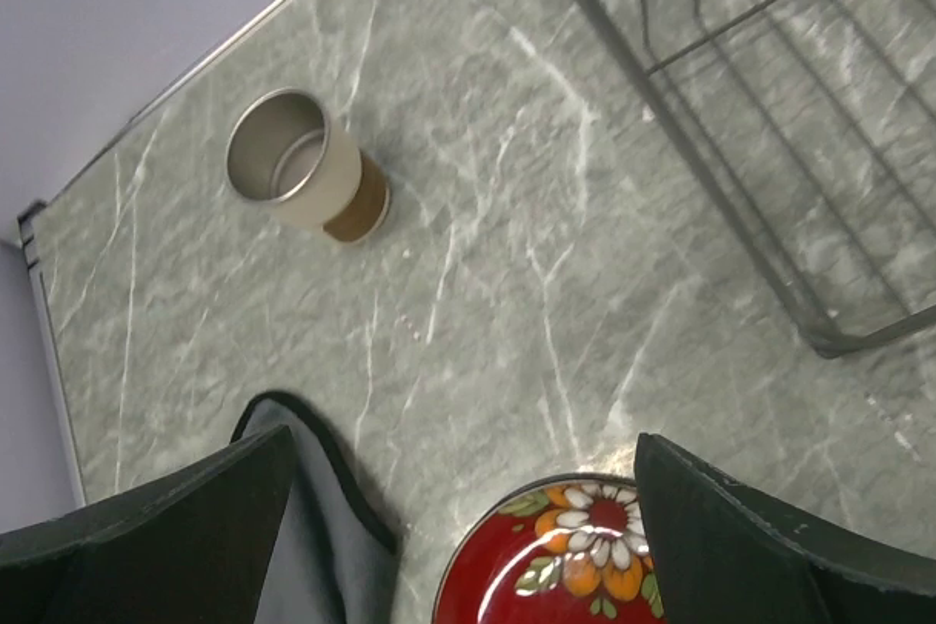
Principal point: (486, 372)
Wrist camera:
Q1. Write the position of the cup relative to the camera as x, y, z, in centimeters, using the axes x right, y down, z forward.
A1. -9.7, -10.5, 37.2

